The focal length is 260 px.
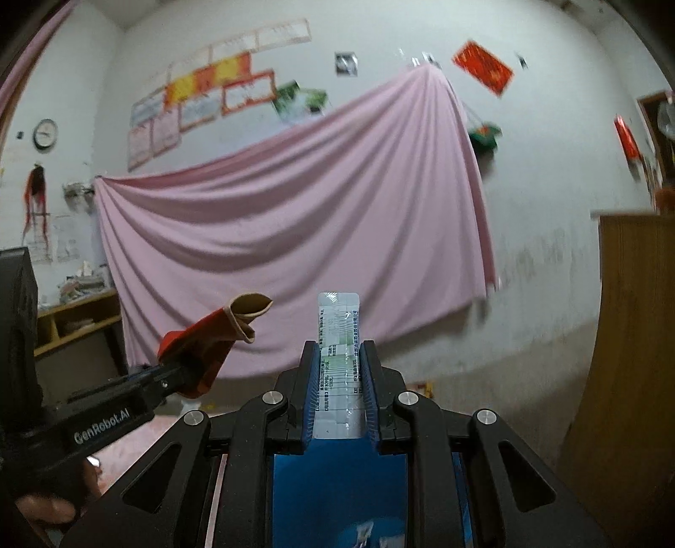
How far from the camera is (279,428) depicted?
0.070 meters

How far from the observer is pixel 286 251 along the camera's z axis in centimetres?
100.6

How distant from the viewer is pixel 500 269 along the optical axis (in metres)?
1.016

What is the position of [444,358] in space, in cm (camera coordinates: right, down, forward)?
(50.5, 35.5, 108.5)

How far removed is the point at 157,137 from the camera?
0.981 metres

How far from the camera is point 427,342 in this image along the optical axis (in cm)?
107.7

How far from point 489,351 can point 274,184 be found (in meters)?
1.236

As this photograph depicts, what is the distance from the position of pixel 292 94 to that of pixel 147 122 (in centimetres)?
86.6

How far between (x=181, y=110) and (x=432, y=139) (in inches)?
49.13

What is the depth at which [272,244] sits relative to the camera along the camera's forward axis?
0.991m

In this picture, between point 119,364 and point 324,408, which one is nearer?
point 324,408

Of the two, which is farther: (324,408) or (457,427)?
(324,408)

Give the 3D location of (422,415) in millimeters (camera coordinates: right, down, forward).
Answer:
(27, 41, 69)

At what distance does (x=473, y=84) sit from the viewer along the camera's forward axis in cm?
89.2

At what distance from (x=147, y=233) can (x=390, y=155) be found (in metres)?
1.139

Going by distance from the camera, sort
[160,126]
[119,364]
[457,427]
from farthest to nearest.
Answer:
[119,364] > [160,126] > [457,427]

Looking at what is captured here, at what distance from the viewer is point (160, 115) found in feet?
3.155
